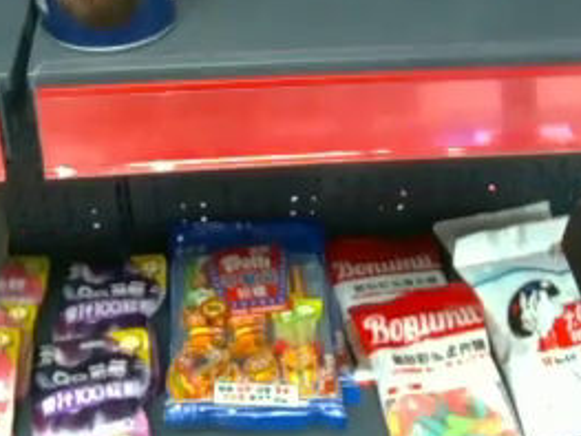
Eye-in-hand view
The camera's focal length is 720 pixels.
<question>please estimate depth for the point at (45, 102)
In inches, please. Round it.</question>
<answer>13 in from the camera.</answer>
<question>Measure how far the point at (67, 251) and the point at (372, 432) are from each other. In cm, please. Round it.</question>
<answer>Just about 38 cm.</answer>
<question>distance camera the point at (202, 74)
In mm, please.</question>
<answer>Its depth is about 330 mm.</answer>
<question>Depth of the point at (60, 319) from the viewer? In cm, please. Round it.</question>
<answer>72 cm or so.</answer>
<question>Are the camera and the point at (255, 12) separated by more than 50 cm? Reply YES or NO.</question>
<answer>NO</answer>
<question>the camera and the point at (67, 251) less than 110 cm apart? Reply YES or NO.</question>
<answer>YES</answer>
